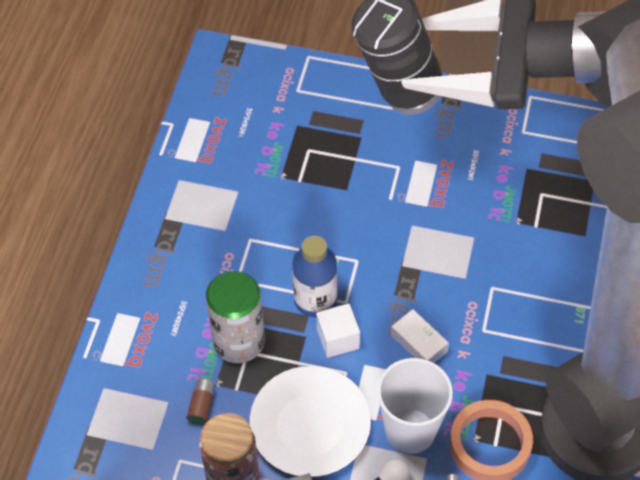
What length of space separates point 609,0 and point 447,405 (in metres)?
1.658

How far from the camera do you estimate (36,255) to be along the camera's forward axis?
262.7cm

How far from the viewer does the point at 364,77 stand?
195.8 centimetres

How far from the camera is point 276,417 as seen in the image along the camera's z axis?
166.3 centimetres

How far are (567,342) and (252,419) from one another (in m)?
0.411

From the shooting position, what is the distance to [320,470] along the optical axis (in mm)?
1613

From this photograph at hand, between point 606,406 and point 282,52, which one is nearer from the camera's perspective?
point 606,406

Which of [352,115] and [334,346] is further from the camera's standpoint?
[352,115]

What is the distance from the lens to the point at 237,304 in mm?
1614

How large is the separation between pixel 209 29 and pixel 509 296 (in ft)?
4.521

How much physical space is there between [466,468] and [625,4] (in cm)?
56.7

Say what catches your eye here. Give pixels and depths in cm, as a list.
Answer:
- jar (229,449): 151.9 cm
- plate (310,421): 166.0 cm

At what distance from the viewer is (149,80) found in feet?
9.386

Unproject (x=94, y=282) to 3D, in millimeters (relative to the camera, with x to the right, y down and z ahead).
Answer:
(-430, 81, 2593)

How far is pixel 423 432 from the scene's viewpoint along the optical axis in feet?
5.153

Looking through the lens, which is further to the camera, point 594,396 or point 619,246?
point 594,396

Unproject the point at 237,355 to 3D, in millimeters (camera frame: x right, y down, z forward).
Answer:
(-102, 143, 1687)

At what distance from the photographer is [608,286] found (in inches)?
53.37
